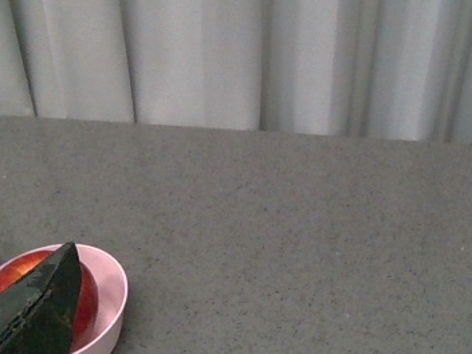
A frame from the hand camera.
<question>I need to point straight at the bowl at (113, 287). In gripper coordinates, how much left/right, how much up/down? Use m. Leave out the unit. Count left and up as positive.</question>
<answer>[0.116, -0.250]</answer>
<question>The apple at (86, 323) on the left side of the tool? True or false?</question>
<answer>True</answer>
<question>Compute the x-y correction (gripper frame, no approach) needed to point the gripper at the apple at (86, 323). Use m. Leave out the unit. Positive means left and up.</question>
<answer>[0.128, -0.250]</answer>
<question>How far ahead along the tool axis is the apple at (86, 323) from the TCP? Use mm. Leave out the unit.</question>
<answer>197</answer>
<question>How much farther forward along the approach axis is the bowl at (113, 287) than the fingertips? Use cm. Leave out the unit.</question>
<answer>23.4</answer>
